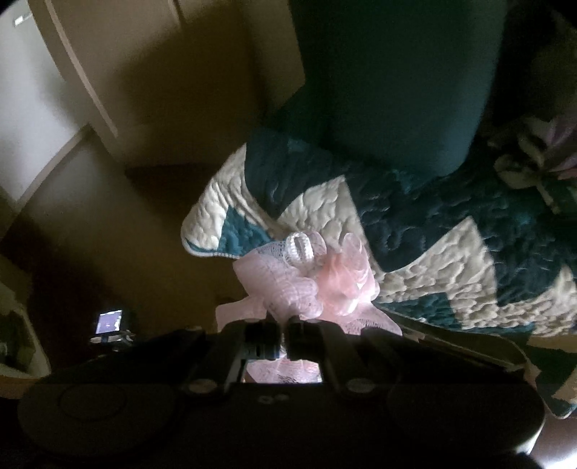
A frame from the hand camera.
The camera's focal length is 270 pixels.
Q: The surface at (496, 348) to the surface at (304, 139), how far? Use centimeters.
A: 49.3
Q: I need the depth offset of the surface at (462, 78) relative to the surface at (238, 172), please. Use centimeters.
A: -16.1
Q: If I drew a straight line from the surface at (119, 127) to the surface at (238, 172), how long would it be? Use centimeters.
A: 86.1
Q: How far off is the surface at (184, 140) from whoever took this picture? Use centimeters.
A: 86.1
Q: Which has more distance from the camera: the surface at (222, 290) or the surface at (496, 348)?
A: surface at (222, 290)
